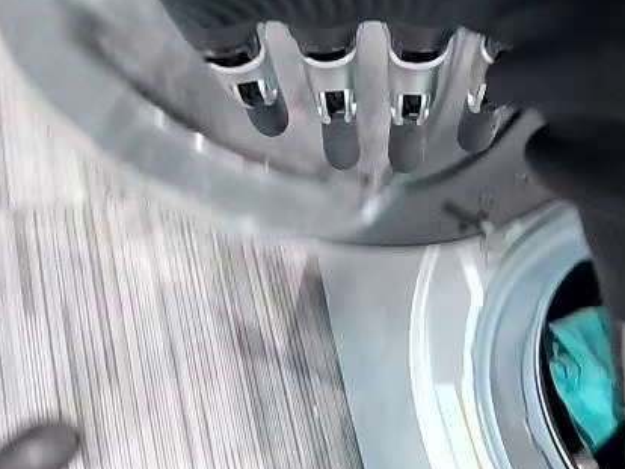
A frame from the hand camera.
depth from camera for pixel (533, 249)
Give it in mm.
356 mm or so.
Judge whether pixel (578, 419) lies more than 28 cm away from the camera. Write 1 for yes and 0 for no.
1
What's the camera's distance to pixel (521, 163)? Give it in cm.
29.4 cm or so.
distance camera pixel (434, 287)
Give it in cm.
Looks like 42.6 cm.
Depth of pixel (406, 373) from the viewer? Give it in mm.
Roughly 449 mm from the viewpoint.
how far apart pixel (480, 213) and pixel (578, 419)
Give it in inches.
About 8.1 in apart.
